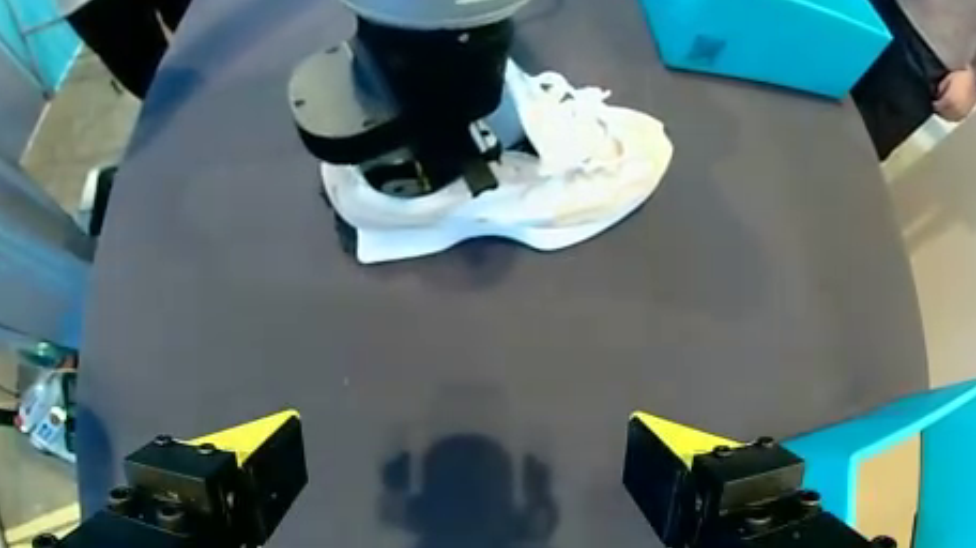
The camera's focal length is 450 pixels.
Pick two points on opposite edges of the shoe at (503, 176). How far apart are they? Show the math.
Actual span ≈ 25.7 cm
Endpoints: (358, 253), (631, 109)
Apparent span = sqrt((631 - 358)^2 + (253 - 109)^2) = 309 px
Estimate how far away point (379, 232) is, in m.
0.36
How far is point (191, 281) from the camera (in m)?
0.37
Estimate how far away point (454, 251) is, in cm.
37.5
